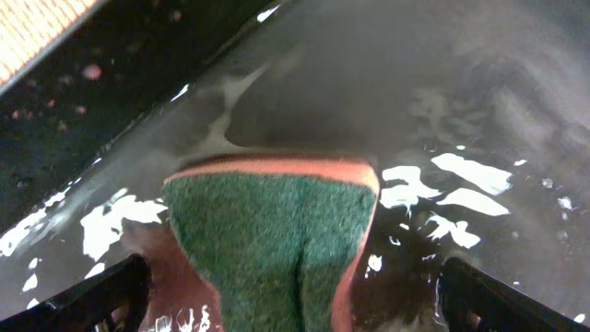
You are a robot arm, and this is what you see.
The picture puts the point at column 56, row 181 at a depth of 9.0 cm.
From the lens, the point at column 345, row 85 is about 9.2 cm away.
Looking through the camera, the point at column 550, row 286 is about 9.7 cm away.
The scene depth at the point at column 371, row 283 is 9.6 cm.
